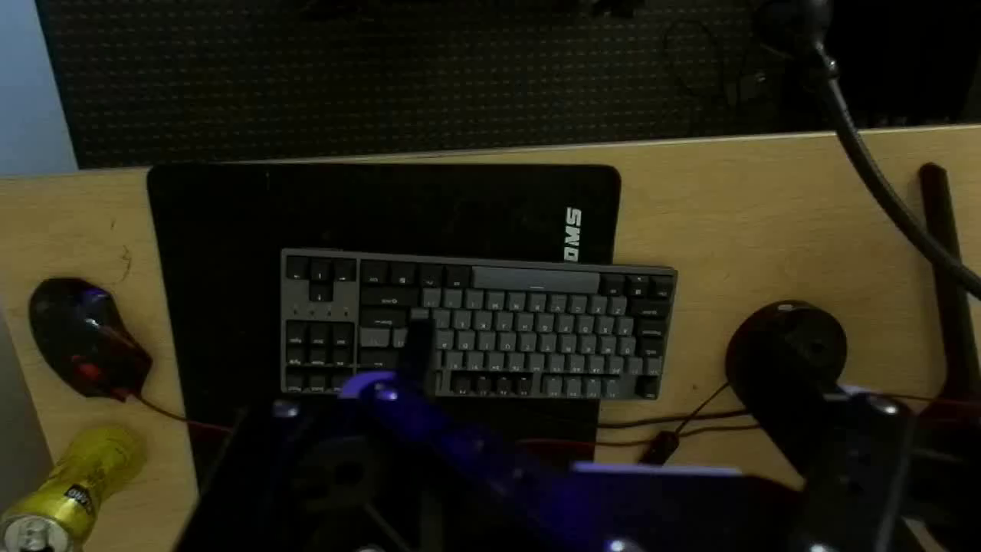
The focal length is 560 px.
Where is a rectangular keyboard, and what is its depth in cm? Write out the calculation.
Position in the image: (549, 326)
Edge pixels: (280, 320), (668, 331)
Size in the image = √((668 - 280)² + (331 - 320)²) = 388 px
Physical size ≈ 36.2 cm
Distance from the camera = focal length × physical size / size in the image = 560 × 36.2 / 388 = 52.2 cm
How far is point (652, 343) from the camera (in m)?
0.555
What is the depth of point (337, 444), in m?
0.108
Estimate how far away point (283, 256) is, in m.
0.476
